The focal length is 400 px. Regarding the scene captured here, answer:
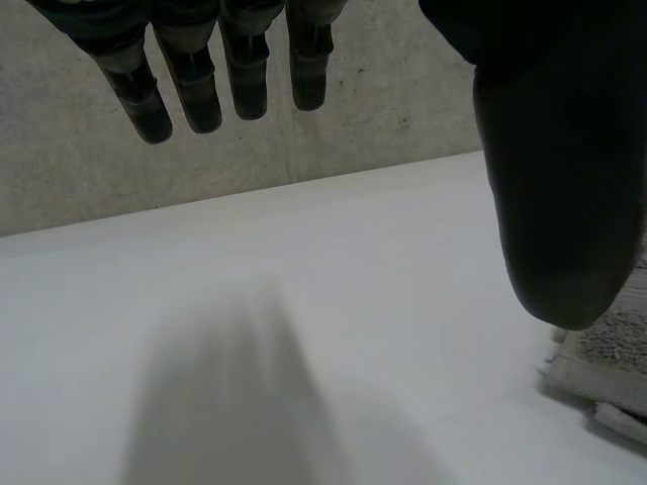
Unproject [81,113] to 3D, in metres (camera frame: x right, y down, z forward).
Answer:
(-0.345, -0.188, 0.558)

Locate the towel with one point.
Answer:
(607, 354)

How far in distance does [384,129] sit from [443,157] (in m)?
0.135

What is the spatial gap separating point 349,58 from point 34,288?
54.3 cm

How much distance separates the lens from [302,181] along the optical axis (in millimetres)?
690

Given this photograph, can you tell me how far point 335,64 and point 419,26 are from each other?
16.1 cm

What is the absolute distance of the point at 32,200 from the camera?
0.574 metres

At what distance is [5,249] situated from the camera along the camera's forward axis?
51.8 cm

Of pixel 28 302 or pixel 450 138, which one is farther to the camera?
pixel 450 138

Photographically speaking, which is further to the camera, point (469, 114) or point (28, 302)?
point (469, 114)

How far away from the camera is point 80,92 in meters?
0.550

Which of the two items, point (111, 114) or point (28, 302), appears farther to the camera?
point (111, 114)

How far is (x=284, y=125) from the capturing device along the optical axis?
2.131 ft

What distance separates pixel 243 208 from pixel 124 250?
6.61 inches

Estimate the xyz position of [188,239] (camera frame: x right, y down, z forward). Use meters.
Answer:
(-0.157, -0.007, 0.459)

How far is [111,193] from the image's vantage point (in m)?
0.603

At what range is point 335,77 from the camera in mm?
649

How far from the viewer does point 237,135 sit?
0.633m
